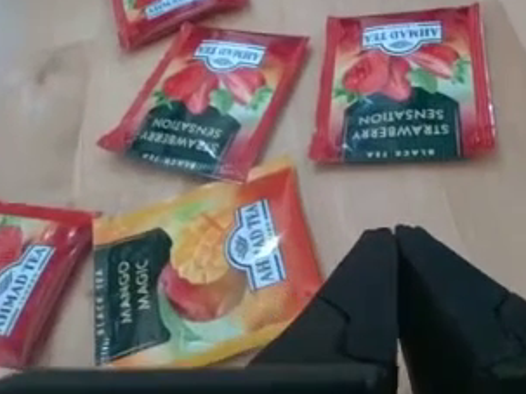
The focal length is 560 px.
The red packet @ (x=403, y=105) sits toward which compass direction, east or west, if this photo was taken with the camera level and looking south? West
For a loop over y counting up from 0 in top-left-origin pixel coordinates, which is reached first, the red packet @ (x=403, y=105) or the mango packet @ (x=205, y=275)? The red packet
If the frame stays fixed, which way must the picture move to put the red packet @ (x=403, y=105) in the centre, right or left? Left
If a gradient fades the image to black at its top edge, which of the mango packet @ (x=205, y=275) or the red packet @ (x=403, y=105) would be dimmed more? The red packet
